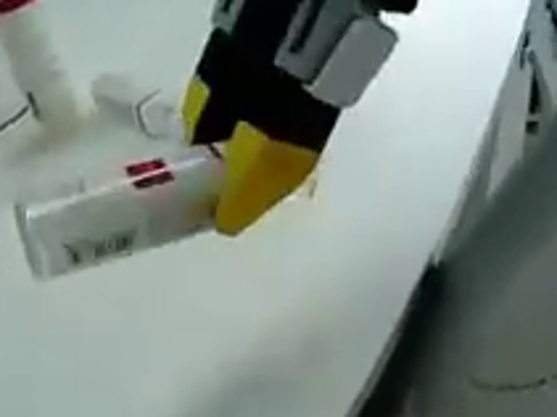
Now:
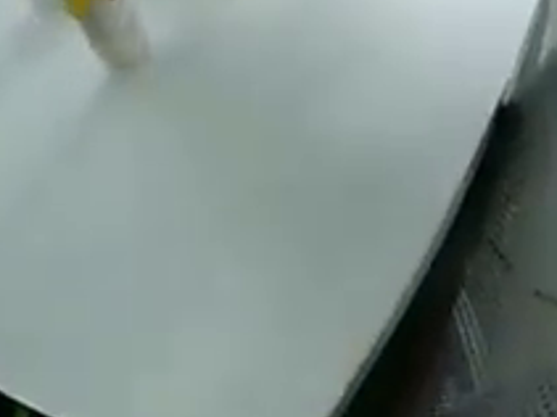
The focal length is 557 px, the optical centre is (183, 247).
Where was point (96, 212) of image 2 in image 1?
[50, 381]
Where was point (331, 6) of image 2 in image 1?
hidden
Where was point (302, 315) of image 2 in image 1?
out of view
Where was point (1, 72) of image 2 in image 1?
out of view
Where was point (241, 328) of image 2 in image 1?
out of view
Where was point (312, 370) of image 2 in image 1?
out of view
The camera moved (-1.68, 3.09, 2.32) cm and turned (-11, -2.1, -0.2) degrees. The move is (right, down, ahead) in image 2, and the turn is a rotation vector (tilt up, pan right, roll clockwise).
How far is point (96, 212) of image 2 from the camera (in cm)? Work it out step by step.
In image 1: (50, 381)
Lens distortion: too large to triangulate
Depth by eye ~ 25.9 cm
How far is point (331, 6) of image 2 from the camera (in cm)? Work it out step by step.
In image 1: hidden, so can't triangulate
Depth by eye ~ 31.8 cm
